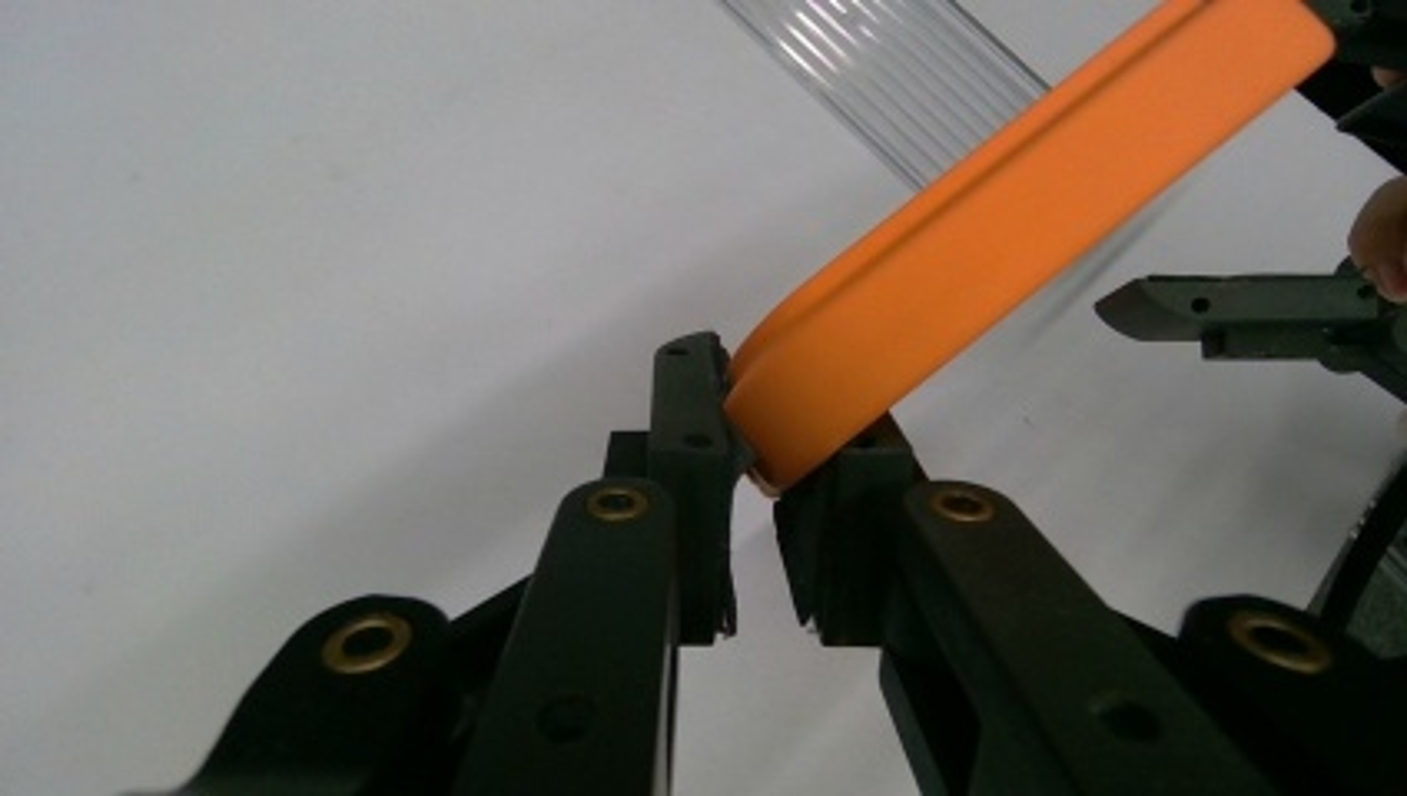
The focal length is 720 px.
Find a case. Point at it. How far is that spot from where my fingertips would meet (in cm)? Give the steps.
Where the fingertips would meet: at (767, 411), depth ~ 11.2 cm
Case: at (997, 233), depth ~ 8.7 cm
Forward = object depth - fingertip depth = 8.7 - 11.2 = -2.5 cm
Right of the fingertips ~ 2.6 cm
Down from the fingertips ~ -2.2 cm
Distance = sqrt(forward**2 + right**2 + down**2) = sqrt((-2.5)**2 + 2.6**2 + (-2.2)**2) = 4.2 cm
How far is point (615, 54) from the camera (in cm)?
30.6
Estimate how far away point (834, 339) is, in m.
0.09
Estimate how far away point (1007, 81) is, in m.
0.34
